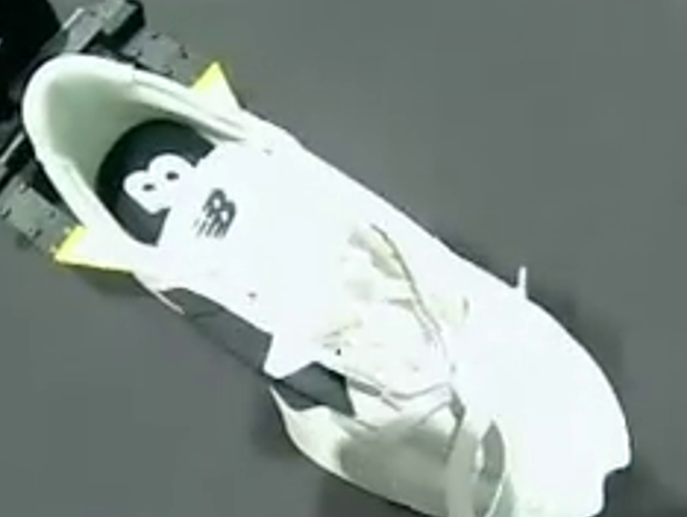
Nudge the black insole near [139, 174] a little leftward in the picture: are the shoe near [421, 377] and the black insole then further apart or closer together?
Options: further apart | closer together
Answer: further apart
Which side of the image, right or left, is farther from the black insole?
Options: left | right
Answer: right
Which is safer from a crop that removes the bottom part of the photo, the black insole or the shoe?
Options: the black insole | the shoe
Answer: the black insole
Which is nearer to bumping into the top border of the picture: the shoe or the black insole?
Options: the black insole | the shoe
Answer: the black insole
